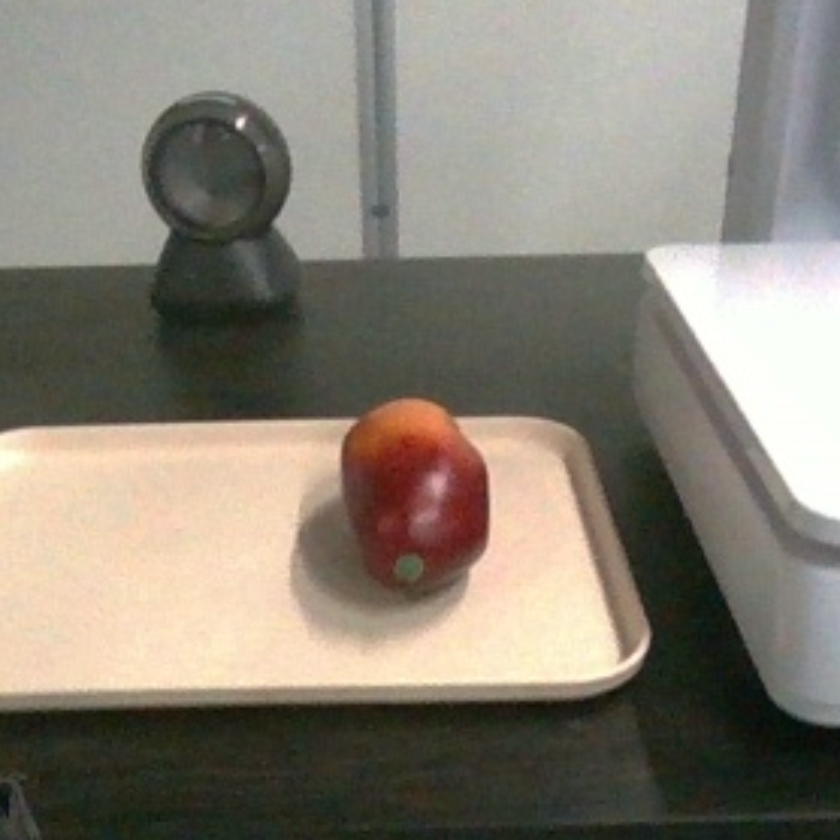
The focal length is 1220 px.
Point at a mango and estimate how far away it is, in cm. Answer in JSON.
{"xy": [415, 497], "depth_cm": 46.1}
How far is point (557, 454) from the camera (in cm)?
58.9
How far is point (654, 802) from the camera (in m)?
0.38
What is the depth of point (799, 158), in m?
0.65
